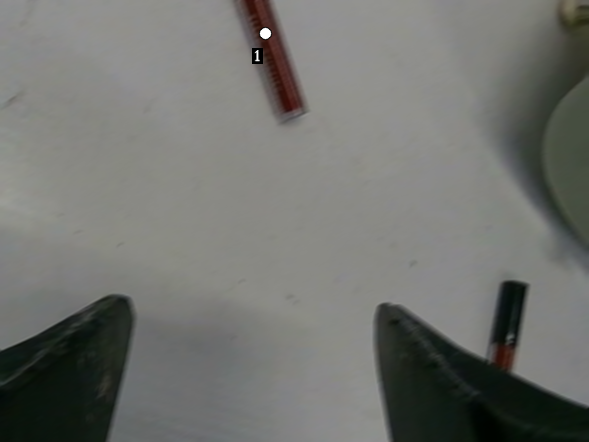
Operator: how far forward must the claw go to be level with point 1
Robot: 5.8 in
